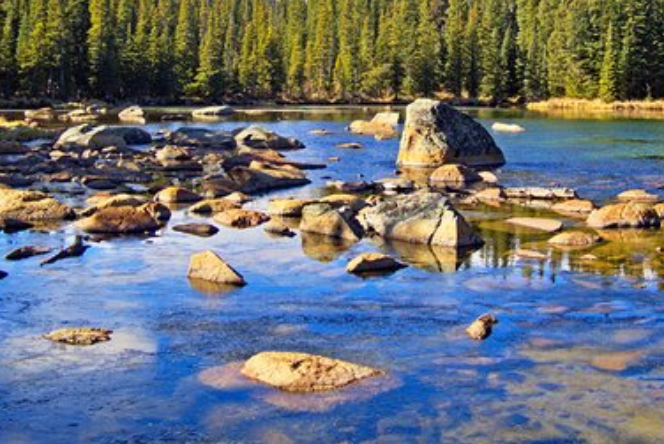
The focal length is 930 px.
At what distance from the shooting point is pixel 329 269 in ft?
57.5

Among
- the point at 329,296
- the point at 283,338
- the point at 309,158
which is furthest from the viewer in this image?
the point at 309,158

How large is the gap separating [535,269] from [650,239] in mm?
4502

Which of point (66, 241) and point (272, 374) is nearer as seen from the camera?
point (272, 374)

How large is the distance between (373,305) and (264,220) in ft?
29.1

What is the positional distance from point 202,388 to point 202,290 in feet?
16.4

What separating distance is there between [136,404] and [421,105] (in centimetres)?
2856

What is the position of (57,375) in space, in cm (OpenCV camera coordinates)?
(-317, 177, 1116)

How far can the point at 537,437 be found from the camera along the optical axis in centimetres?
919

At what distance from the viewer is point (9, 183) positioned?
96.6 ft

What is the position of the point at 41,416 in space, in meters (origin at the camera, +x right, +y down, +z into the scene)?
(-2.95, 1.97, 9.86)

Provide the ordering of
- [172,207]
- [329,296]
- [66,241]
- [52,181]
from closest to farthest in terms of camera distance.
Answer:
[329,296]
[66,241]
[172,207]
[52,181]

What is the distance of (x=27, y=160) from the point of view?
35642 millimetres

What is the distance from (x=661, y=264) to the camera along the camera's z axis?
1756cm

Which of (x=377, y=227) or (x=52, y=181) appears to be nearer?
(x=377, y=227)

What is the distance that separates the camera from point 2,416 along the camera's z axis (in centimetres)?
985

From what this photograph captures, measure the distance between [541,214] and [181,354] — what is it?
13931mm

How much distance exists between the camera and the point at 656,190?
28.4 m

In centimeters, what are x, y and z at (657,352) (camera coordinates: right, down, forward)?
(423, 170, 1193)

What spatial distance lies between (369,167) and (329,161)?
2.51m

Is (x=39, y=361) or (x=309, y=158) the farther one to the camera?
(x=309, y=158)

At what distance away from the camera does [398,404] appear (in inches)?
401

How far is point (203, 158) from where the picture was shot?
37432mm
